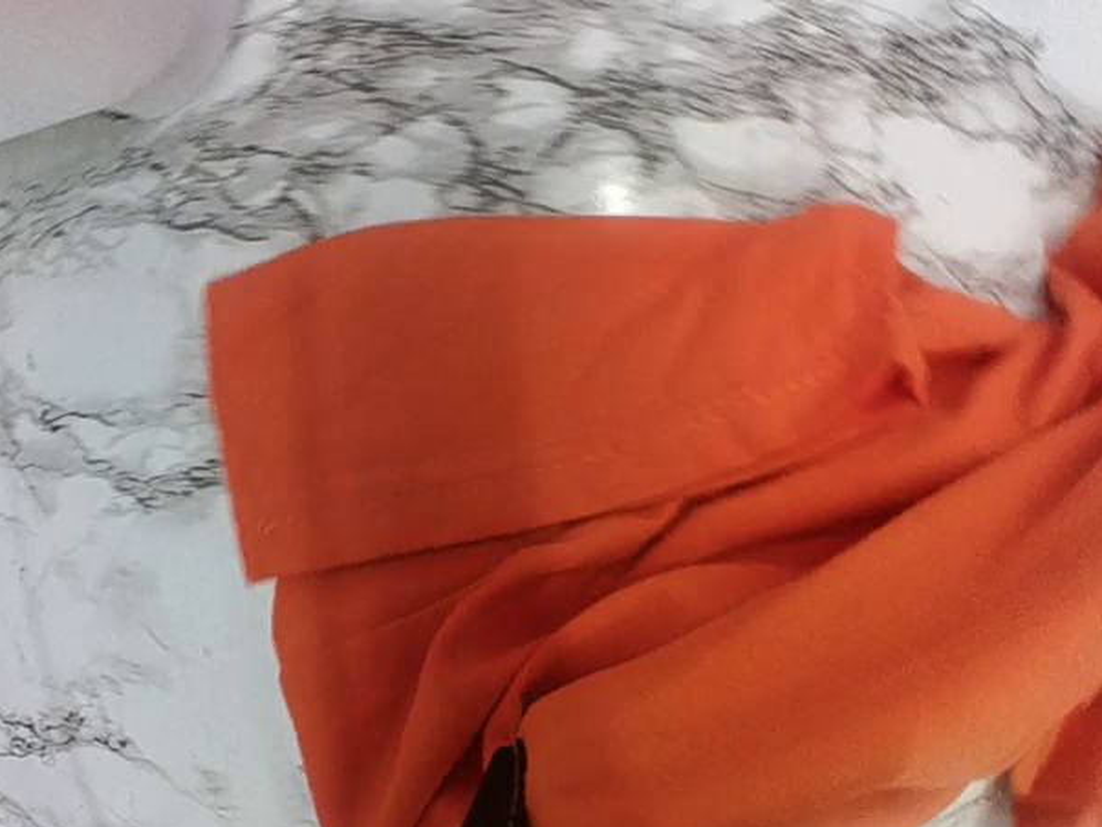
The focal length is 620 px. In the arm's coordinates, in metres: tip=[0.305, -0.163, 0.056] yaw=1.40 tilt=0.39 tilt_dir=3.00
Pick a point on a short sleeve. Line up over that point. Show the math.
Short sleeve: pixel (540, 385)
Spot straight below the gripper: (542, 663)
Error right in the image ~ 0.002 m
Error up in the image ~ 0.065 m
Image right, in the arm's axes = (cos(yaw), sin(yaw)) = (cos(1.40), sin(1.40)) = (0.170, 0.985)
Image up, in the arm's axes = (-sin(yaw), cos(yaw)) = (-0.985, 0.170)
Move = error right * image right + error up * image up = 0.002 * (0.170, 0.985) + 0.065 * (-0.985, 0.170) = (-0.064, 0.013) m
Goal = tip + move = (0.305, -0.163) + (-0.064, 0.013) = (0.241, -0.150) m
Length of the move = sqrt((-0.064)**2 + 0.013**2) = 0.065 m
Already lined up (within 0.02 m)? 0.065 >= 0.02, so no
